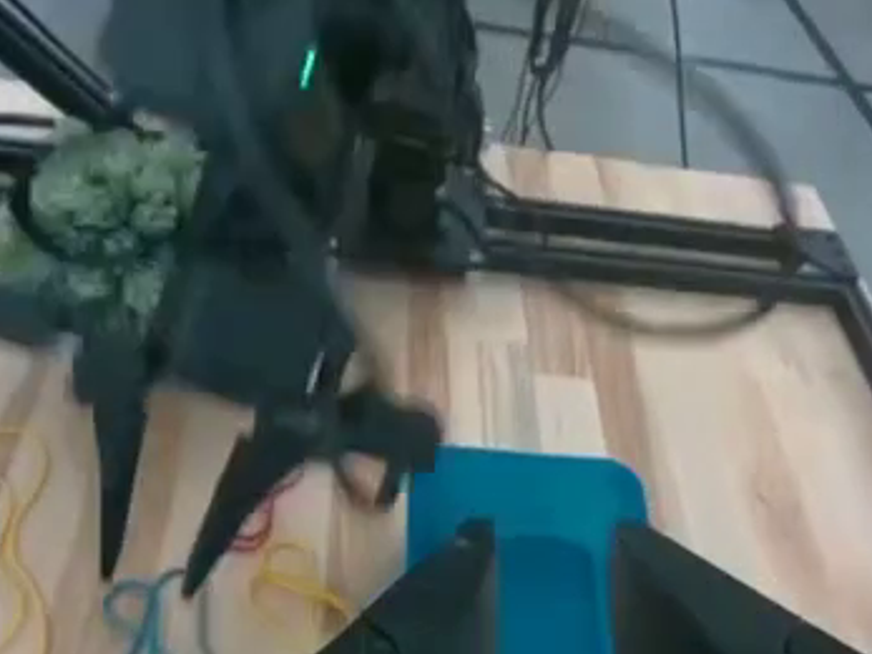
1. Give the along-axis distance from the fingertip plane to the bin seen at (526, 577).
approx. 0.304 meters
